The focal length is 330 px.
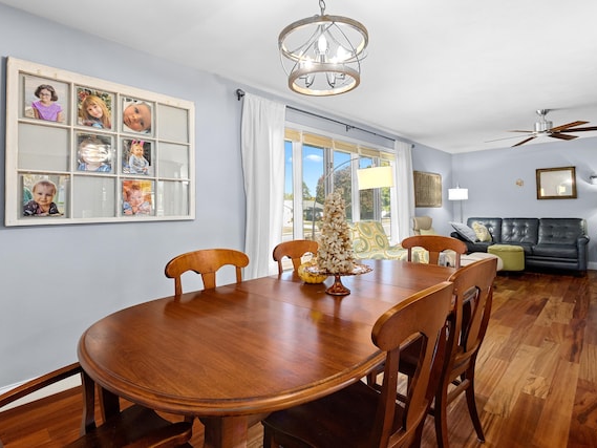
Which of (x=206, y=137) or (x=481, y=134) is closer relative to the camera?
(x=206, y=137)

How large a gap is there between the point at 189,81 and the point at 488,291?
2733 mm

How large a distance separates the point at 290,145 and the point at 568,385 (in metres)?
3.19

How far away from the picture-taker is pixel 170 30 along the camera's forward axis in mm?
2322

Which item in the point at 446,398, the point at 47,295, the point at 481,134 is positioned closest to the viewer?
the point at 446,398

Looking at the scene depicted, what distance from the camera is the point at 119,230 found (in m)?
2.47

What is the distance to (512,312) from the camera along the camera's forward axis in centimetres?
368

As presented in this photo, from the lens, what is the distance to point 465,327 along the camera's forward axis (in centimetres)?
170

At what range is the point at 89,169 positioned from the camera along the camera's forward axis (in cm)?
233

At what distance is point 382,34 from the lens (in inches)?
93.5

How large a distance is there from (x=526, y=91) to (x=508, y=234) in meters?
3.65

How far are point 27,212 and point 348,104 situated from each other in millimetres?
3277

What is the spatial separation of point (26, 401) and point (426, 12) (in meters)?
3.46

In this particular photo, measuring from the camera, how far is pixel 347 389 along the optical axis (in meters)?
1.27

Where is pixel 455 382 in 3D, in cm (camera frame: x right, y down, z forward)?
(104, 105, 220)

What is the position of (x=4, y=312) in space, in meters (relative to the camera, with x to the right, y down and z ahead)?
(-1.76, 0.53, 2.01)

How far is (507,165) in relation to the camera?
6.98 meters

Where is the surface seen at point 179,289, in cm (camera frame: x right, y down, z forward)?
(-58, 32, 164)

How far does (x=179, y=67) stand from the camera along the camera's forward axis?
282cm

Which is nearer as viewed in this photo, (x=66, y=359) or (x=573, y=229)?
(x=66, y=359)

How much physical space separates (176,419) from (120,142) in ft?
6.24

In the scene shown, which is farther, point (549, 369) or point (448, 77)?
point (448, 77)

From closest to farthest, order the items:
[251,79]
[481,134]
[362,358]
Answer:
[362,358], [251,79], [481,134]
